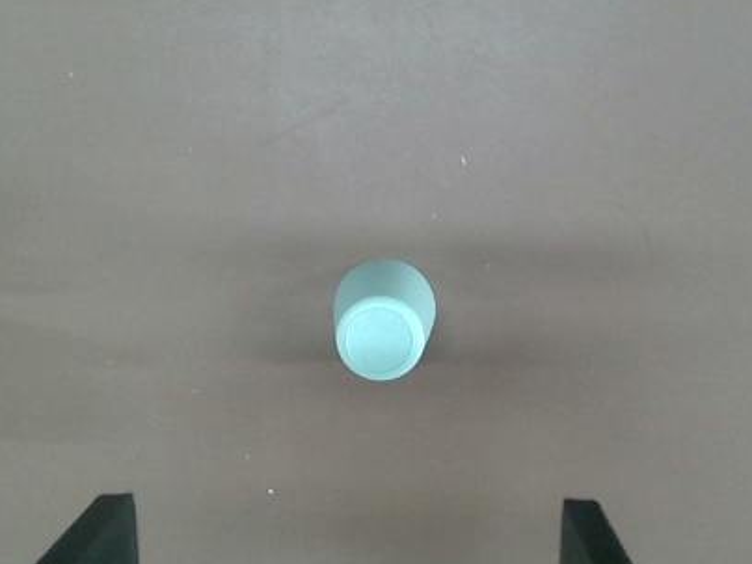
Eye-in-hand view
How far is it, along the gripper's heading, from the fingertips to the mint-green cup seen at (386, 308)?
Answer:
The mint-green cup seen at (386, 308): 29.2 cm.
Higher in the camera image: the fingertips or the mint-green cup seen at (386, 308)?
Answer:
In the camera image, the mint-green cup seen at (386, 308) appears higher than the fingertips.
